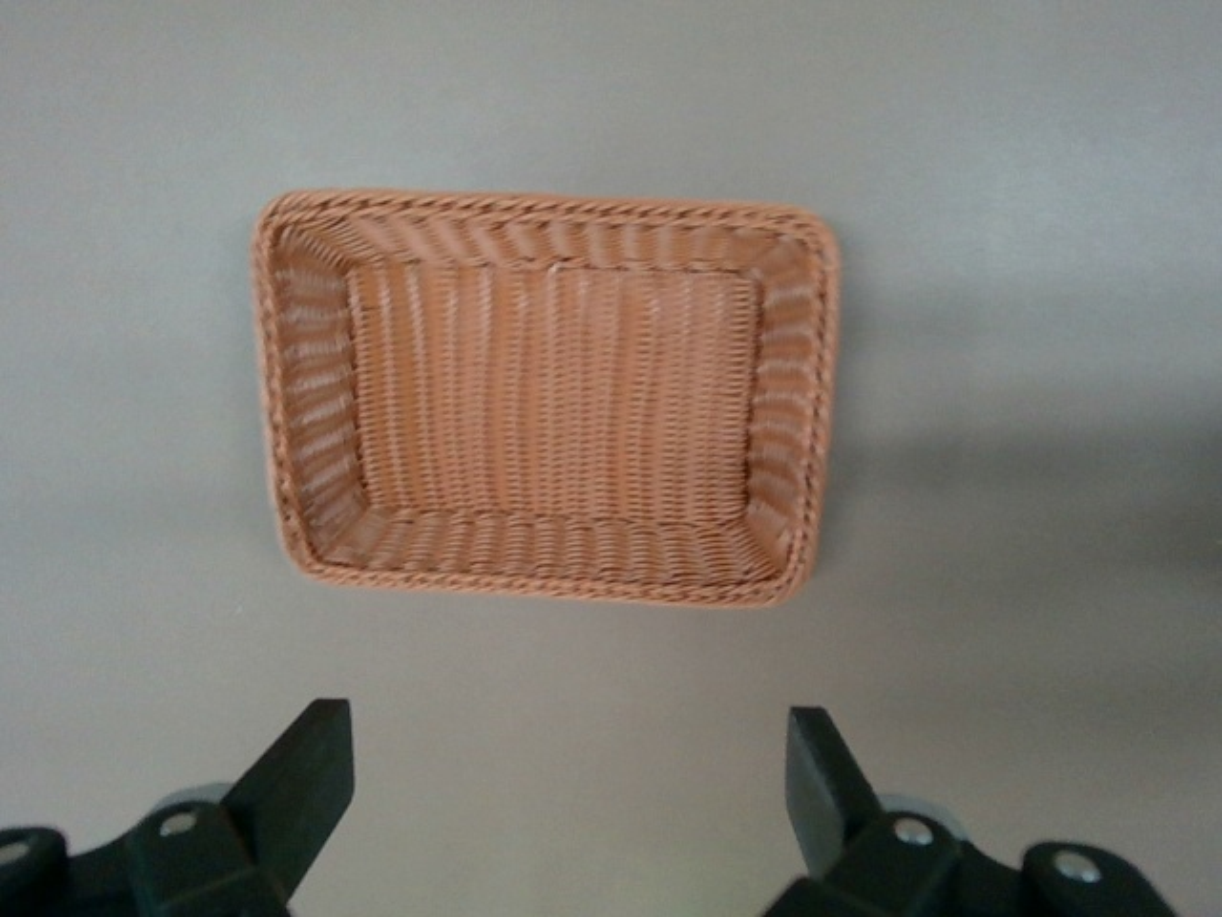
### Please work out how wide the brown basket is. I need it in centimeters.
24.2 centimeters.

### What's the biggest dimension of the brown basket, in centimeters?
34.2 centimeters.

